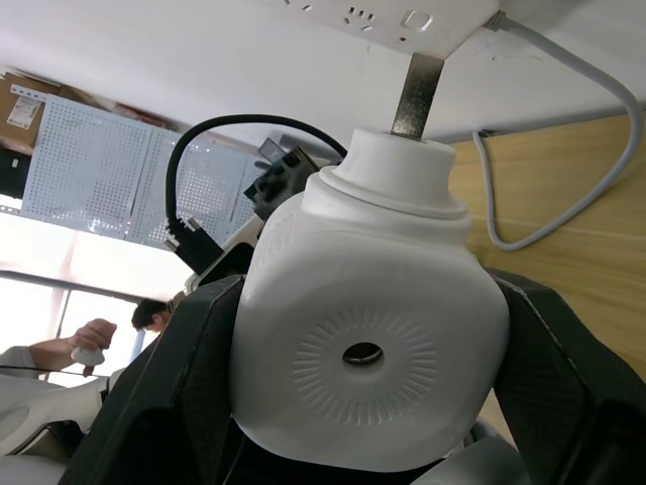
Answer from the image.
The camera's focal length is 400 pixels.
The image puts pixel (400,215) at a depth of 3.0 inches.
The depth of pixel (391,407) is 3.3 inches.
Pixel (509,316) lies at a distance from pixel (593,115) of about 14.5 inches.
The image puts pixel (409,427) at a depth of 3.3 inches.
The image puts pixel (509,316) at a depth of 3.2 inches.
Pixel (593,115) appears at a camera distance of 14.0 inches.
